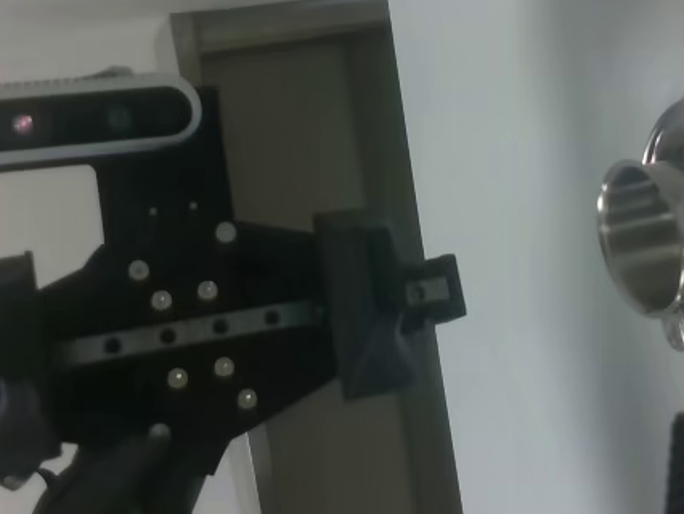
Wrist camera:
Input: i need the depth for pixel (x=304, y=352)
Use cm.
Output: Its depth is about 26.5 cm.
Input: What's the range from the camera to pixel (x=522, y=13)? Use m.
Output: 0.495 m or so.
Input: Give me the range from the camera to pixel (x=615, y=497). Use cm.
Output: Looks like 49.0 cm.
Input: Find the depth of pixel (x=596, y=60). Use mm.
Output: I'd estimate 430 mm.
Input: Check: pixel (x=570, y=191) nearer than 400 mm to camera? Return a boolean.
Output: False
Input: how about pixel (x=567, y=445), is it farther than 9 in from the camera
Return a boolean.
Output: True
